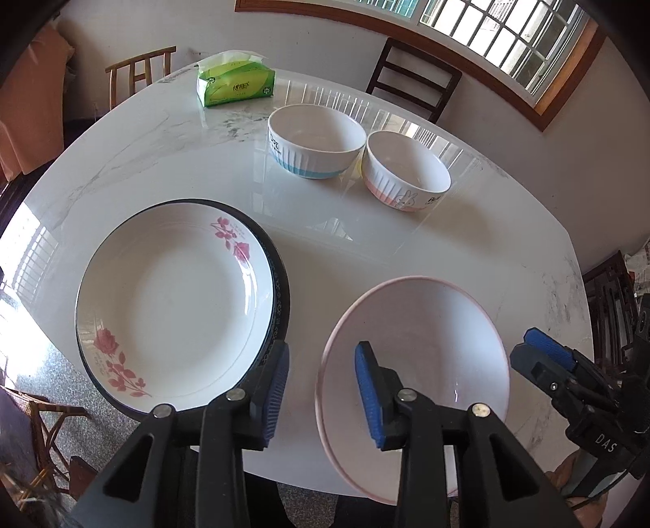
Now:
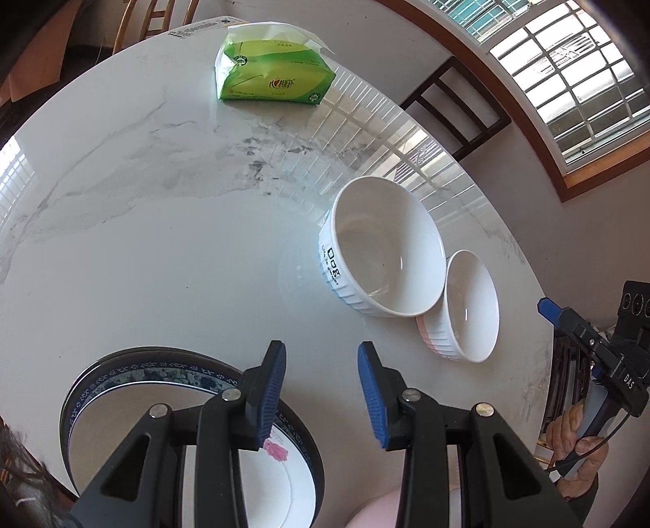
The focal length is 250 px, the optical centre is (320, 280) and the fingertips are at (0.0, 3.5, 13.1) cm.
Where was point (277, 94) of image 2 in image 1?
[240, 94]
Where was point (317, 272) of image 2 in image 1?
[276, 164]
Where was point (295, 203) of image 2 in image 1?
[262, 141]
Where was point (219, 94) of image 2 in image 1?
[203, 103]
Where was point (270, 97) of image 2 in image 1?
[236, 97]
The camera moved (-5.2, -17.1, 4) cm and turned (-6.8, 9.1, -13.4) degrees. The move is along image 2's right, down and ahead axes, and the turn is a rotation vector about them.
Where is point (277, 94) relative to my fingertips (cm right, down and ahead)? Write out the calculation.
In image 1: (240, 94)
Lens distortion: too large to triangulate
Depth ≈ 22.1 cm
Right of the camera ≈ -4.9 cm
Down from the camera ≈ -21.1 cm
Offset = (right, down, depth) - fingertips = (-4.9, -21.1, 22.1) - (0.0, 3.5, 13.1) = (-4.9, -24.6, 9.0) cm
Would closing now pinch that exact spot? no
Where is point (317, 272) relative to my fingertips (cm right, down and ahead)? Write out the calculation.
In image 1: (276, 164)
Lens distortion: too large to triangulate
Depth ≈ 20.9 cm
Right of the camera = (x - centre x) · depth / focal length = (317 - 320) · 20.9 / 250 = -0.3 cm
Down from the camera = (y - centre y) · depth / focal length = (272 - 280) · 20.9 / 250 = -0.7 cm
Offset = (right, down, depth) - fingertips = (-0.3, -0.7, 20.9) - (0.0, 3.5, 13.1) = (-0.3, -4.2, 7.8) cm
Would closing now pinch that exact spot? no
